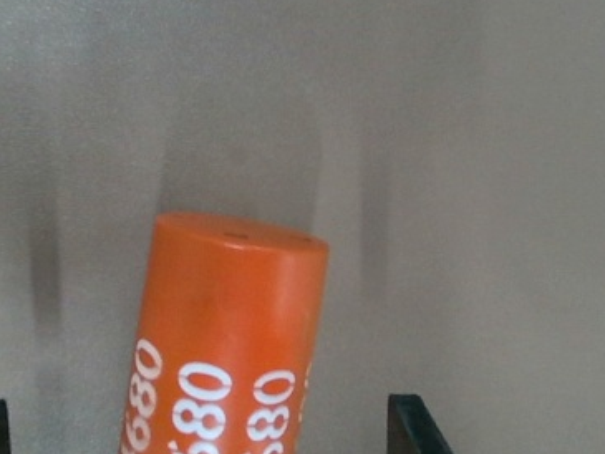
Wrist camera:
distance camera to the orange cylinder: 14.6 centimetres
hand lateral shift for the orange cylinder: 0.6 centimetres to the right
Up/down to aim the fingers at the orange cylinder (camera frame): up
